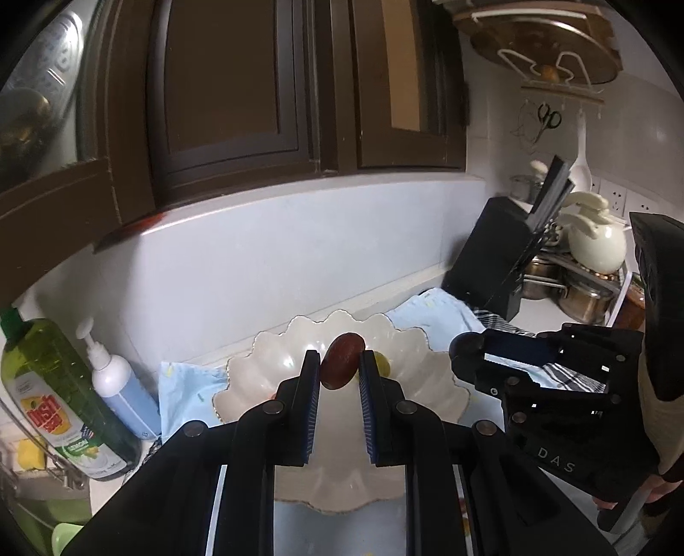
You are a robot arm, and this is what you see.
Q1. Is the spot at [322, 505] less than 8.2 centimetres out from the lens? Answer yes or no.
A1. no

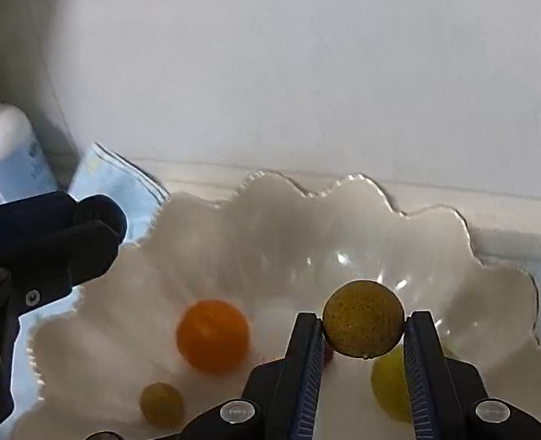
Q2. Is the spot at [310, 221] less than 10 centimetres out from the lens? Answer yes or no.
A2. no

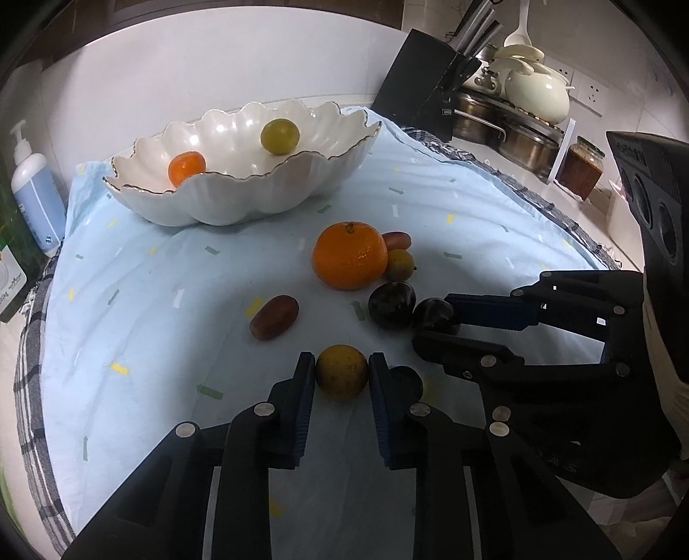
Q3. Is the spot at [519, 202] less than 49 centimetres out from the lens? Answer yes or no.
A3. yes

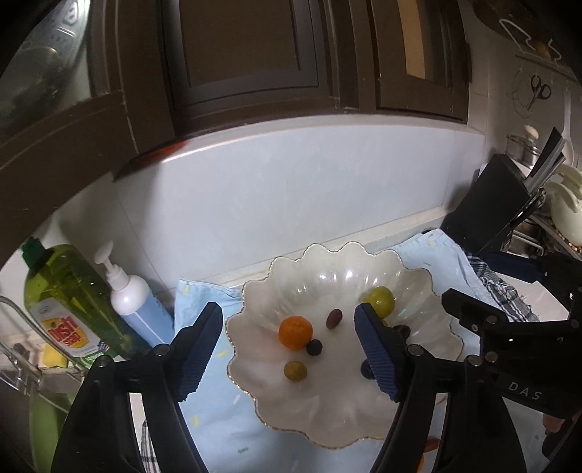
Q4. Is the spot at [430, 312] less than 41 centimetres out from the lens? Answer yes or no.
A4. yes

